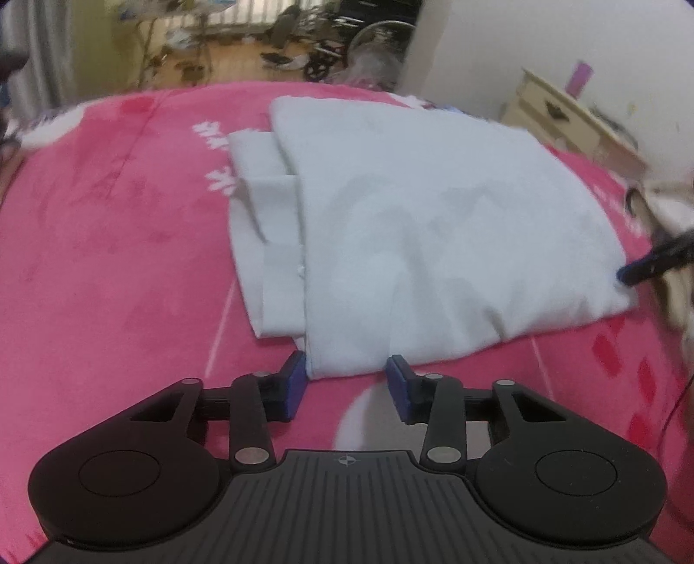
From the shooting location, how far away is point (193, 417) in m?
0.073

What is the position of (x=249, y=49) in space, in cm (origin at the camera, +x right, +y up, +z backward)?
(-77.3, 178.6, -189.8)

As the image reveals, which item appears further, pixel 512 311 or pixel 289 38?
pixel 289 38

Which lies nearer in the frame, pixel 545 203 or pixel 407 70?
pixel 545 203

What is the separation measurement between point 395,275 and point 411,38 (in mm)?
1595

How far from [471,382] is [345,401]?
0.076 metres

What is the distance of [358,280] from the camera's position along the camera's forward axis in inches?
6.66

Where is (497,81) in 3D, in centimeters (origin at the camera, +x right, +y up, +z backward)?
(67.5, 93.2, -116.3)

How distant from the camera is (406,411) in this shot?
0.333 ft

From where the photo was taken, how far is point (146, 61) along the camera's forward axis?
1241 mm

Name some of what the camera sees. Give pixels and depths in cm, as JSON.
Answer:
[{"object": "white garment", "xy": [411, 225], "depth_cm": 20.1}]

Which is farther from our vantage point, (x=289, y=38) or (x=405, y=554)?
(x=289, y=38)

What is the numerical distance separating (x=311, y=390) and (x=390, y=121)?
0.814 ft

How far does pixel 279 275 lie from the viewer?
0.163 metres

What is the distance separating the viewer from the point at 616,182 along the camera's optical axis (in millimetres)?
514

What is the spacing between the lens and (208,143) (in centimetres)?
24.1

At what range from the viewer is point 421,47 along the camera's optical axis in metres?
1.168

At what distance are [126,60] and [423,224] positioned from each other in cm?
190.3
